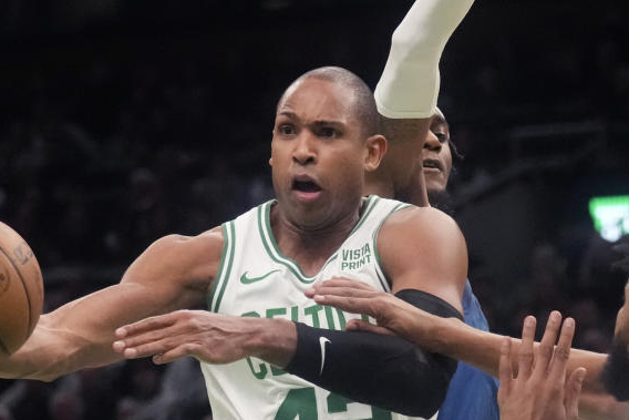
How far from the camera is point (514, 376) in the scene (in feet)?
11.8

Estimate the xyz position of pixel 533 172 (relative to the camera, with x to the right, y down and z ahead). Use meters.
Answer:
(1.89, -0.32, 13.50)

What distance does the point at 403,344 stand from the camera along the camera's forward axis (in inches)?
153

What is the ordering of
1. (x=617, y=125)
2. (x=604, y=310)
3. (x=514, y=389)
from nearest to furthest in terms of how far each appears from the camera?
(x=514, y=389), (x=604, y=310), (x=617, y=125)

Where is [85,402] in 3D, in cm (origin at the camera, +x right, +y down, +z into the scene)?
(-176, 148, 1206)

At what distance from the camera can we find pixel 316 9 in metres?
17.6

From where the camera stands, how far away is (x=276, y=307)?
163 inches

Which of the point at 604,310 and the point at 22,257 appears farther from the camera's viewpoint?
the point at 604,310

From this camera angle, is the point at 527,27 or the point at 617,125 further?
the point at 527,27

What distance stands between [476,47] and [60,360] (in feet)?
43.0

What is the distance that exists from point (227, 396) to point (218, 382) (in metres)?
0.06

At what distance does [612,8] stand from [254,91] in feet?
12.9

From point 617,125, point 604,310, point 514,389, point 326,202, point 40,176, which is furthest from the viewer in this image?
point 40,176

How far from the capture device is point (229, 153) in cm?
1578

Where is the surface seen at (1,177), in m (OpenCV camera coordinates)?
(-3.28, -0.34, 16.50)

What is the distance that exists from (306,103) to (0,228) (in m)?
0.91

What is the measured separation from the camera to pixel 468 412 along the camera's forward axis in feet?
15.8

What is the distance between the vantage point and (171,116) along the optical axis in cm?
1674

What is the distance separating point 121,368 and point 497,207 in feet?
11.4

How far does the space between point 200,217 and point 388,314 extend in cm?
991

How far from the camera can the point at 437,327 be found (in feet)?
12.9

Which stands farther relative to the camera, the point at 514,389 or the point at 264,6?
the point at 264,6

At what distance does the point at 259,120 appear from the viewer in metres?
16.4
